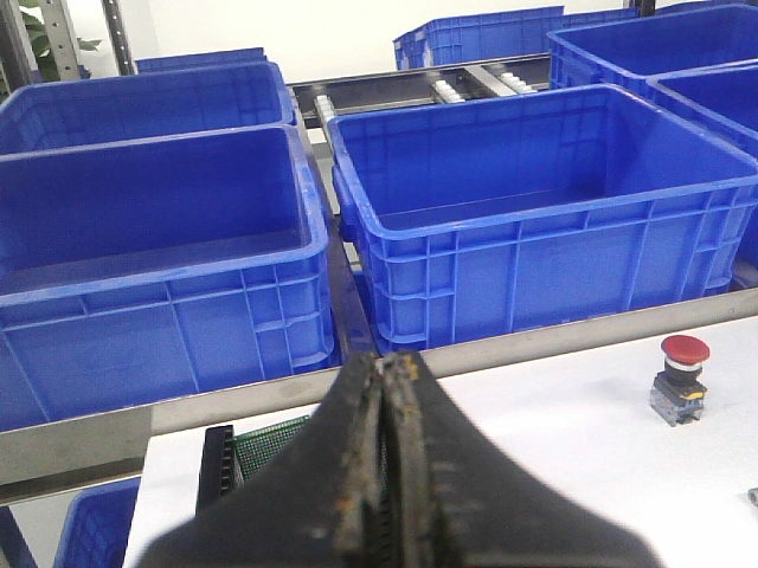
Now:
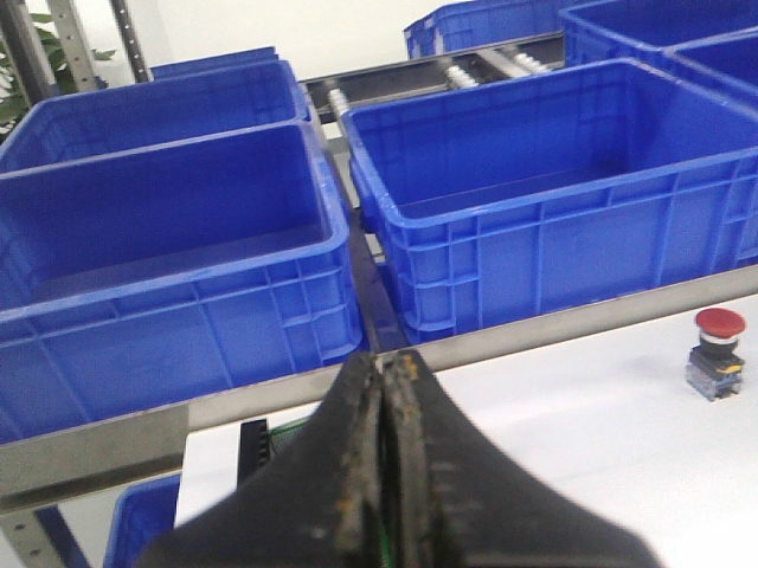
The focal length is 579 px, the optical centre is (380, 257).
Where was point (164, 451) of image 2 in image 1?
[124, 454]
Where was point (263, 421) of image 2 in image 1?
[229, 428]
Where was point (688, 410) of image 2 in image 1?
[652, 434]
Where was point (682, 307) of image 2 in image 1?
[650, 332]
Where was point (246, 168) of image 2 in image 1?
[228, 169]
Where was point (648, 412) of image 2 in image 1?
[612, 435]
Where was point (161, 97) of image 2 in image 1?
[145, 91]
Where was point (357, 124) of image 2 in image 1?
[342, 132]
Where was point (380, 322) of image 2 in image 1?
[353, 332]
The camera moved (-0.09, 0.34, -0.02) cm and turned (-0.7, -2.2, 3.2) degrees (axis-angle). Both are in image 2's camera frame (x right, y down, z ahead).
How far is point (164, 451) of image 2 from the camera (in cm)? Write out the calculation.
In image 1: (124, 454)
Lens distortion: small
Corrected for the turn = (124, 454) rotated by (0.7, 2.2, -3.2) degrees = (162, 456)
Disparity in y = 456 - 451 = 5 px, too small to triangulate
Estimated depth ≈ 60.8 cm
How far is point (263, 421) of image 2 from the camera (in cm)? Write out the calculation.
In image 1: (229, 428)
Lens distortion: small
Corrected for the turn = (229, 428) rotated by (0.7, 2.2, -3.2) degrees = (262, 426)
Disparity in y = 426 - 421 = 5 px, too small to triangulate
Estimated depth ≈ 45.0 cm
